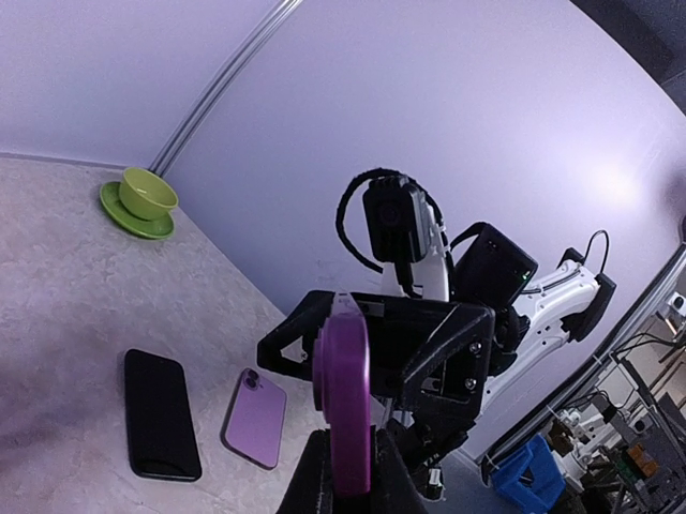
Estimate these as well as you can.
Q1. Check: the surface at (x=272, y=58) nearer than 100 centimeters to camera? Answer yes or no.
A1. Yes

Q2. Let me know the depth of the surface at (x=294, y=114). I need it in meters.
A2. 0.754 meters

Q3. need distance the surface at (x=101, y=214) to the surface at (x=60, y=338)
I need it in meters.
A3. 0.274 meters

